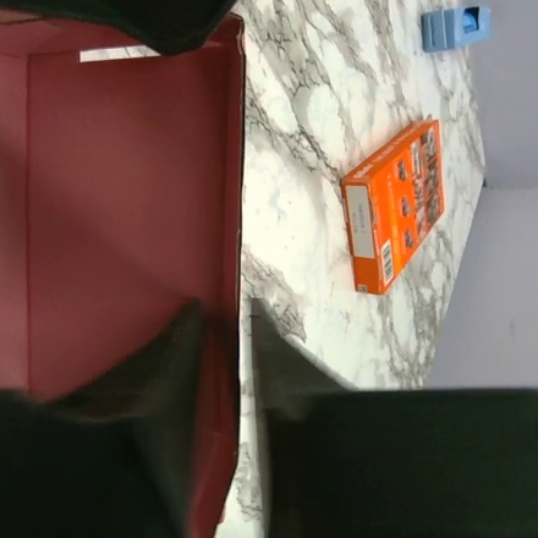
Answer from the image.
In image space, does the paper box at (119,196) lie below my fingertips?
No.
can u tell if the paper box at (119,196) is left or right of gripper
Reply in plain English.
I'd say left.
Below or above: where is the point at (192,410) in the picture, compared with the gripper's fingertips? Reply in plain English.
The point at (192,410) appears below the gripper's fingertips in the picture.
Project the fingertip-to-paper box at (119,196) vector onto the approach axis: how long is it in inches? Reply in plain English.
Approx. 1.4 in.
